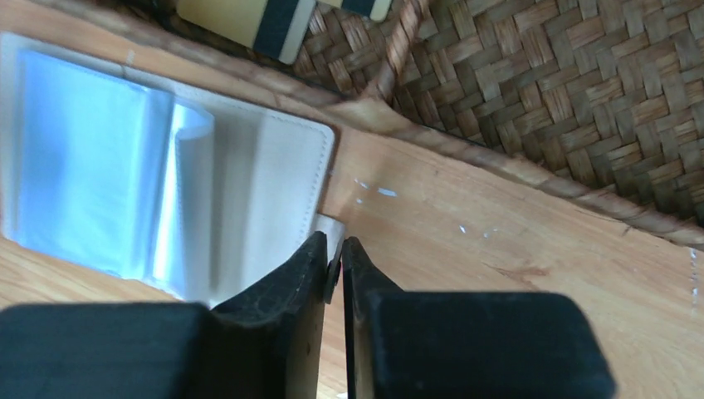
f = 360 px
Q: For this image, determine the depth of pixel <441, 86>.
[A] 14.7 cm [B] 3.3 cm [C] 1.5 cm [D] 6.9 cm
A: A
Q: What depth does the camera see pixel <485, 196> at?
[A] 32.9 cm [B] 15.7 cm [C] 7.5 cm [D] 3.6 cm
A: B
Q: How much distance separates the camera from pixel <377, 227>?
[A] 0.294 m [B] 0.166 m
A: B
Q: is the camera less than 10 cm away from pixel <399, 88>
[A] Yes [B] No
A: B
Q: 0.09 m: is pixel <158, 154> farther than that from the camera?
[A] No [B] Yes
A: B
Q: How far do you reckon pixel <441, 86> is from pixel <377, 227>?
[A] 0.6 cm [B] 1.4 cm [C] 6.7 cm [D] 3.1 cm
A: C
